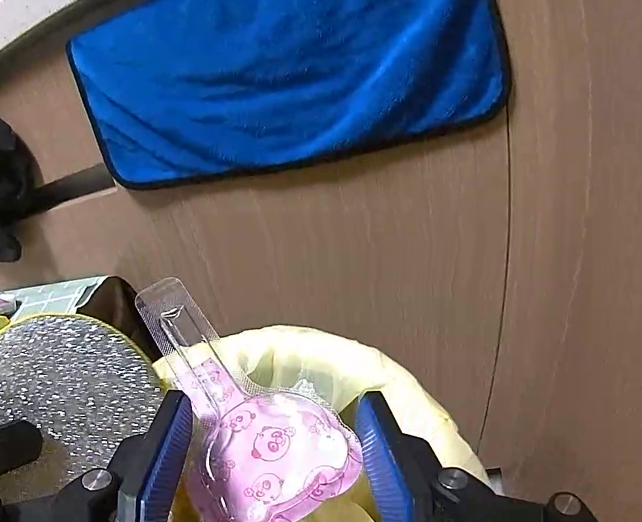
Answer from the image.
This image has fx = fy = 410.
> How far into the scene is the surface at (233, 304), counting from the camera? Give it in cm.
Around 41.4 cm.
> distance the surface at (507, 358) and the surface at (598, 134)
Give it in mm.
Around 268 mm.
